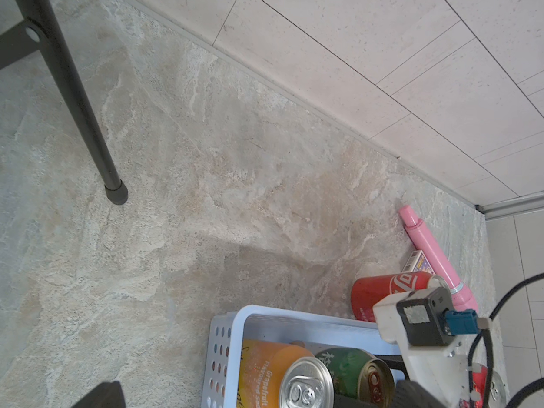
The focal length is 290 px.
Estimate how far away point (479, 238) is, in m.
0.697
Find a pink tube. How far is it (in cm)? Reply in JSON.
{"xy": [420, 235], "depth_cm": 50.8}
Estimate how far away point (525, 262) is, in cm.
68.0
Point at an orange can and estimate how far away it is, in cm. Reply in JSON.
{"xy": [284, 385], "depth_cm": 20.7}
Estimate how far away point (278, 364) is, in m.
0.215
